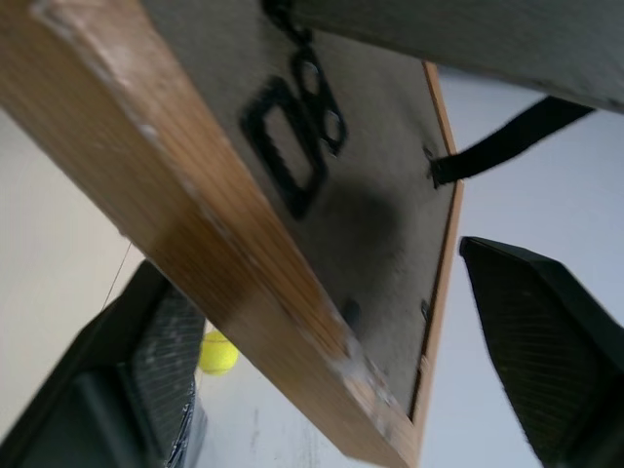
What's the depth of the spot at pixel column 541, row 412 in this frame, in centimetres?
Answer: About 7.2 centimetres
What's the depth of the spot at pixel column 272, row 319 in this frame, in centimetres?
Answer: About 6.9 centimetres
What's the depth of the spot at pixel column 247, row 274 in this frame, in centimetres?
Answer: About 6.7 centimetres
